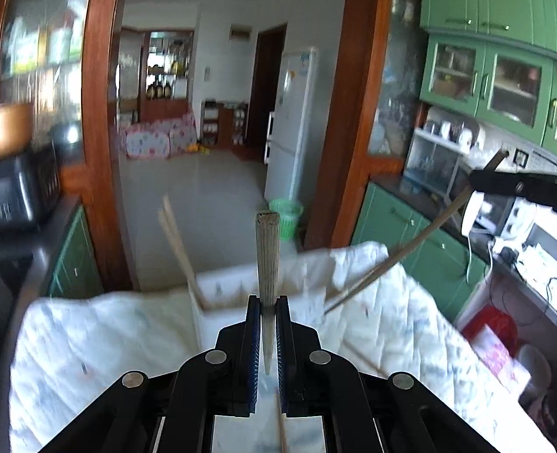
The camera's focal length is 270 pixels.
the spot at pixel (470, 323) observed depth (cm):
102.6
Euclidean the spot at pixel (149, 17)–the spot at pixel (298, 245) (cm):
434.9
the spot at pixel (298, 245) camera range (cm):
209.7
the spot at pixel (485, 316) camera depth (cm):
96.1
